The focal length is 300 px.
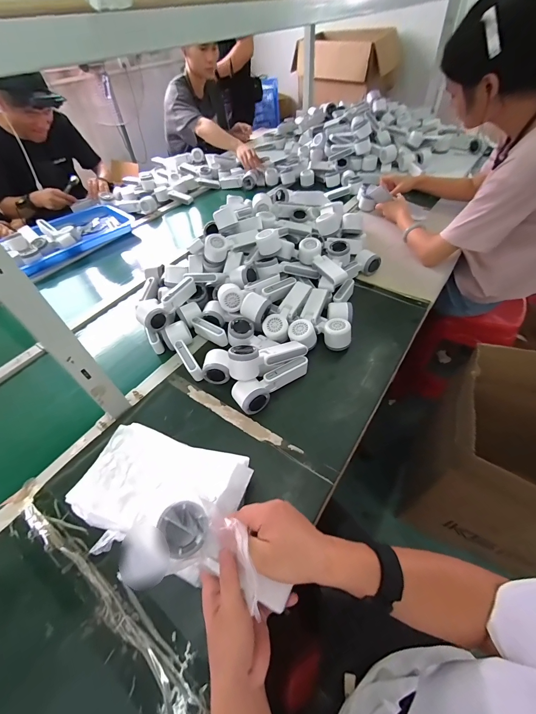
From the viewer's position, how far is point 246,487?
461 millimetres

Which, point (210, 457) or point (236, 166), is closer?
point (210, 457)

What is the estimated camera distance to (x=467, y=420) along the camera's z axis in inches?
29.01

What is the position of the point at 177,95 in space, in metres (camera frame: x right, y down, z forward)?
(-0.439, -1.274, 1.456)

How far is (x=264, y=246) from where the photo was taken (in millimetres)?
764

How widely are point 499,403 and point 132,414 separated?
1.214 meters

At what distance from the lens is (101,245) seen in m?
1.074

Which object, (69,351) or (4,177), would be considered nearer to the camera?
(69,351)

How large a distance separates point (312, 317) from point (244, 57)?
1935 mm

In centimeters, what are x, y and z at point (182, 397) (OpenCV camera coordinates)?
(-17.8, 8.5, 61.9)

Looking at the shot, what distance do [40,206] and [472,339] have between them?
1809mm

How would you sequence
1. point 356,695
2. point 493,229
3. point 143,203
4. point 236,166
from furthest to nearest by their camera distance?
point 236,166
point 143,203
point 493,229
point 356,695

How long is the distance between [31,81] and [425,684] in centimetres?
186.1

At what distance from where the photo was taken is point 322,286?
0.746m

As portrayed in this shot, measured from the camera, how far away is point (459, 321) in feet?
3.522

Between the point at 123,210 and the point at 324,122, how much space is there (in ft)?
3.518

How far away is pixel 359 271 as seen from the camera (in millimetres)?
849

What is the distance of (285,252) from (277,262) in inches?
2.21

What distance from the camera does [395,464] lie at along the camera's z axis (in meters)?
1.237

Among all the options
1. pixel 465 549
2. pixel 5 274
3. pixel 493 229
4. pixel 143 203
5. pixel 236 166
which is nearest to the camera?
pixel 5 274

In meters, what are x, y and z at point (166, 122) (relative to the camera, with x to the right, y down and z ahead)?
(-0.556, -1.283, 1.637)

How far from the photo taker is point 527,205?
2.251ft

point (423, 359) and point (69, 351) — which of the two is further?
point (423, 359)
